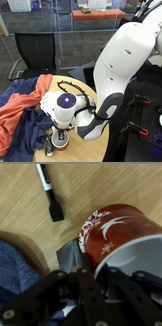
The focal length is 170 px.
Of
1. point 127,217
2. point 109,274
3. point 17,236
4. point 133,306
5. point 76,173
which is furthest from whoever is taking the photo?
point 17,236

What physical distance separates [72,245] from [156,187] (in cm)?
13.3

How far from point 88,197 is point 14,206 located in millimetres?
107

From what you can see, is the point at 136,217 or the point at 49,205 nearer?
the point at 136,217

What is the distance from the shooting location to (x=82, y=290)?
9.8 centimetres

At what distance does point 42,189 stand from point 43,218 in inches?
1.67

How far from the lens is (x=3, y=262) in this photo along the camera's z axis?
0.895ft

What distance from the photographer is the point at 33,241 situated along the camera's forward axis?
0.861 feet

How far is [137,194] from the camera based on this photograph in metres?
0.236

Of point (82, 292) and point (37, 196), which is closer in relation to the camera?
point (82, 292)

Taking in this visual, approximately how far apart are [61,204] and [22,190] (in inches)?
2.26

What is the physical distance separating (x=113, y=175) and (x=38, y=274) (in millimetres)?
184

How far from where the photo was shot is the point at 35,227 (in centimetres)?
25.1

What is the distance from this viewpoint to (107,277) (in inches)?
5.04

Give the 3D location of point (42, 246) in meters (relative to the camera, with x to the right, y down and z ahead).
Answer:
(-0.065, 0.003, 0.269)

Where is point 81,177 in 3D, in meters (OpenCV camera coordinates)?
(0.000, -0.088, 0.220)

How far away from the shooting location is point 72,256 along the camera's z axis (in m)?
0.222

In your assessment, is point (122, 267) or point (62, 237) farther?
point (62, 237)

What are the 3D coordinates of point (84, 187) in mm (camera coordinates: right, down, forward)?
(4, -78, 226)

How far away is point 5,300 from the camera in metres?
0.313

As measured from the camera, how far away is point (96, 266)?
0.139 m

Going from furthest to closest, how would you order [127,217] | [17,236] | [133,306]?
[17,236], [127,217], [133,306]

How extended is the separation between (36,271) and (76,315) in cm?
19.4
